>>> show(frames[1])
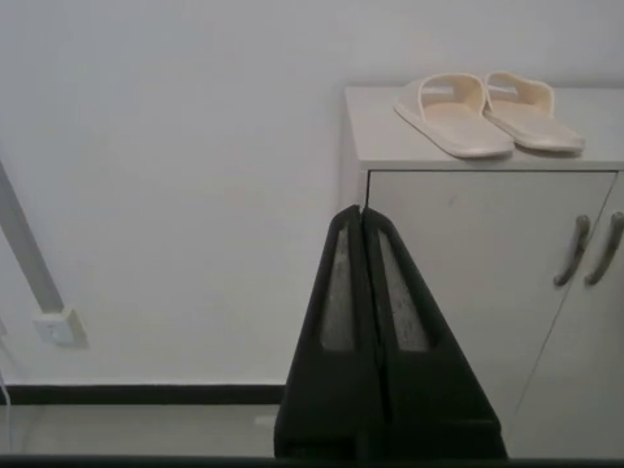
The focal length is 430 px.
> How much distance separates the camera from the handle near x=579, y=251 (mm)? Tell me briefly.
336 millimeters from the camera.
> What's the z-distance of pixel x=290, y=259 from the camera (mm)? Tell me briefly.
593 millimeters, roughly.
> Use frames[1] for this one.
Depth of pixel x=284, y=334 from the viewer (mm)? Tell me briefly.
Maybe 672 millimeters.
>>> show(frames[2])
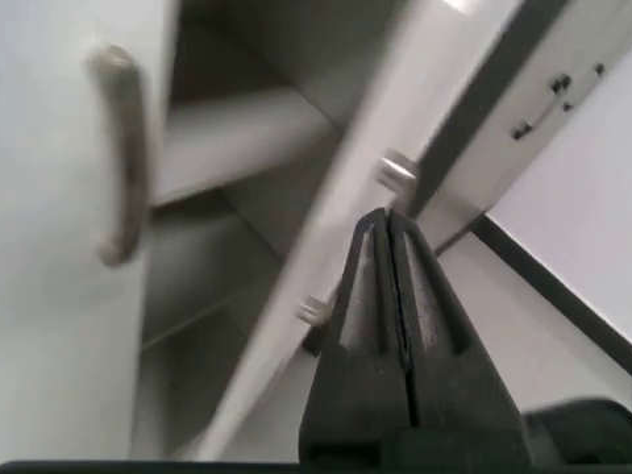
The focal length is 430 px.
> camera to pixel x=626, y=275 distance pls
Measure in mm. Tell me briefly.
Depth: 871 millimeters.
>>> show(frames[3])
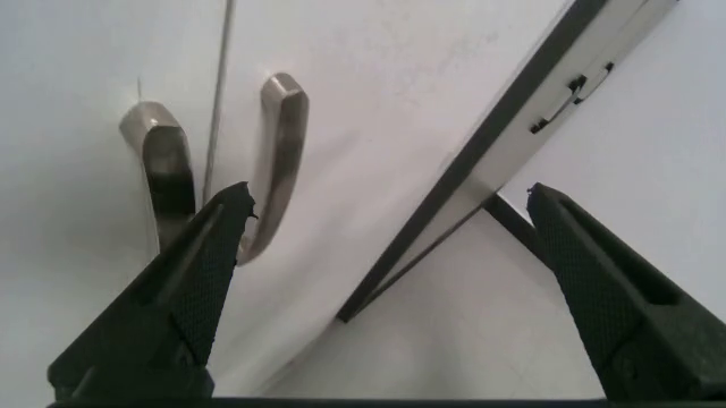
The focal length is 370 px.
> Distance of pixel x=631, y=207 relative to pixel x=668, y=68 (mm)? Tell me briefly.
Approximately 300 millimeters.
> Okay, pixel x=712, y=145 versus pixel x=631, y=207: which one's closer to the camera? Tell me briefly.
Pixel x=712, y=145, by the look of it.
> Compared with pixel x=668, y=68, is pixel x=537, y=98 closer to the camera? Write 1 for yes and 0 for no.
1
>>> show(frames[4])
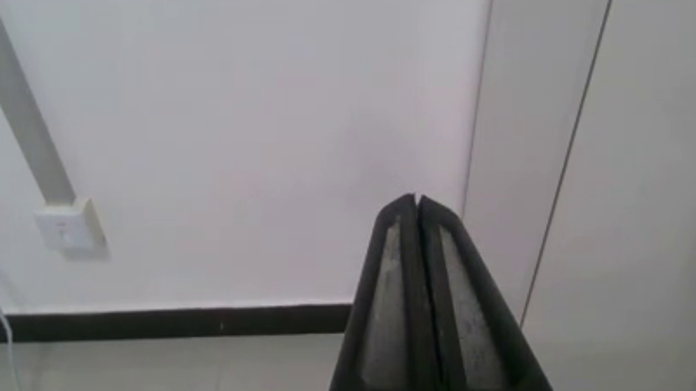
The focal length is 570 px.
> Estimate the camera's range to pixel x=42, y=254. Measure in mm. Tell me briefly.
629 millimeters, roughly.
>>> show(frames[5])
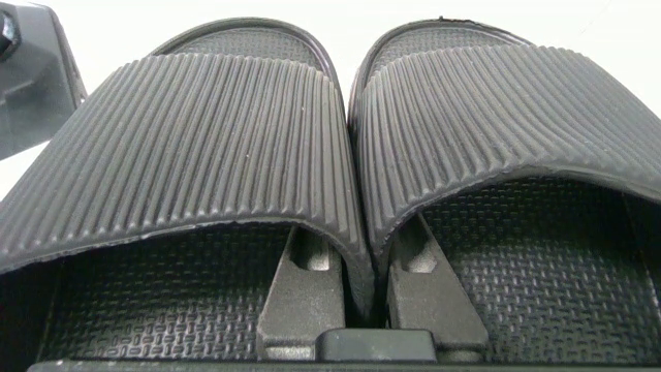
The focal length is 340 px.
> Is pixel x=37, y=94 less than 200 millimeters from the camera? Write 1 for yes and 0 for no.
0
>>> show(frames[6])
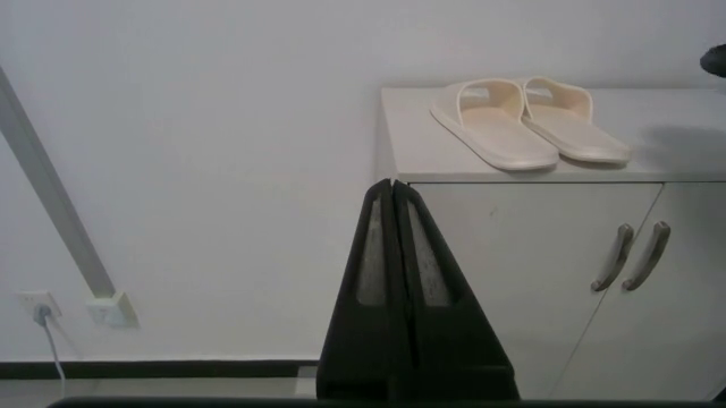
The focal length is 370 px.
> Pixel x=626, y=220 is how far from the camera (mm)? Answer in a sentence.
I'd estimate 278 millimeters.
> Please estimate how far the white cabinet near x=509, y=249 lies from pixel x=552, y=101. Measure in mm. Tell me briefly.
About 145 millimeters, straight-line.
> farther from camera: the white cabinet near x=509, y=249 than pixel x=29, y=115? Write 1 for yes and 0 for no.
0
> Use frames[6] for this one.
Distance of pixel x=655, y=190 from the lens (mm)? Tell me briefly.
Around 266 millimeters.
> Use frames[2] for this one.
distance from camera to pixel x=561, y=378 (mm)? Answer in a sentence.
Its depth is about 899 millimeters.
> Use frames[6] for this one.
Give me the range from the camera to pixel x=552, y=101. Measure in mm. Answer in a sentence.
It's 327 millimeters away.
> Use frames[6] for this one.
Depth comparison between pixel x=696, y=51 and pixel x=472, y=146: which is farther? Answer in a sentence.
Pixel x=696, y=51 is further away.
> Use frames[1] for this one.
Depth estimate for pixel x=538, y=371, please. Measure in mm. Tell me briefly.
Somewhere near 428 millimeters.
